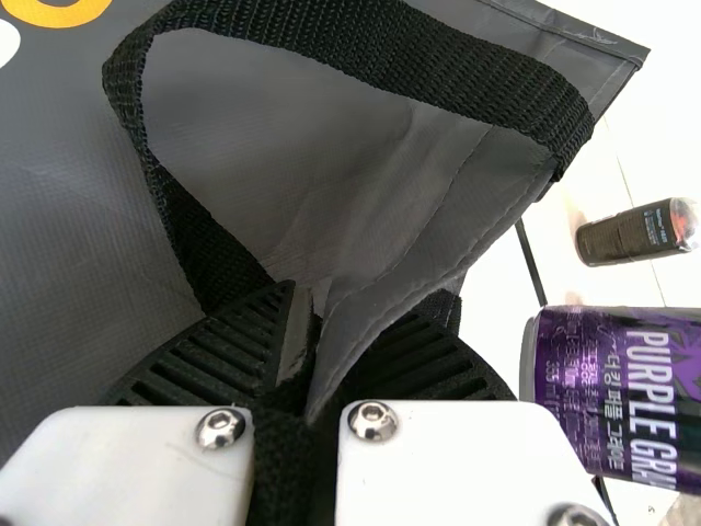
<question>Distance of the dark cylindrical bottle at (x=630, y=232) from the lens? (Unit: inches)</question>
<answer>Roughly 19.9 in.</answer>
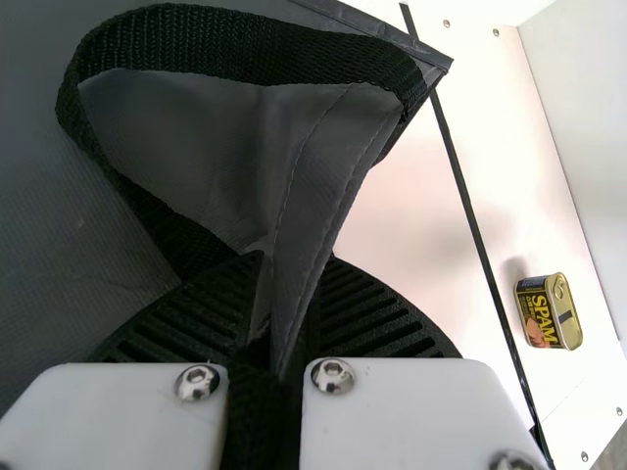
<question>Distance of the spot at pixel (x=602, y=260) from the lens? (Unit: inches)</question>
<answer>Roughly 26.0 in.</answer>
